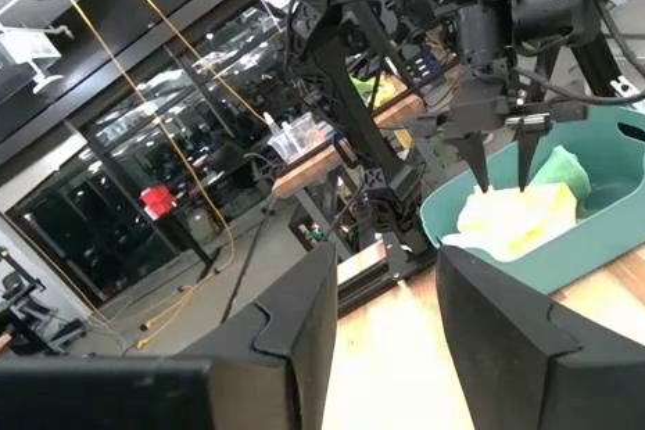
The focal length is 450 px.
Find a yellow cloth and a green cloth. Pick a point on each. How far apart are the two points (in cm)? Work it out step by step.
Yellow cloth: pixel (512, 219), depth: about 55.8 cm
Green cloth: pixel (562, 171), depth: about 57.6 cm
Gap across the image: about 9.4 cm
Depth gap = 57.6 - 55.8 = 1.8 cm
Straight-line distance = sqrt(gap across the image^2 + depth gap^2) = sqrt(9.4^2 + 1.8^2) = 9.6 cm
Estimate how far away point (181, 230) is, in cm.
468.6
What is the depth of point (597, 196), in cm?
59.3
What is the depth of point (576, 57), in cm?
64.6
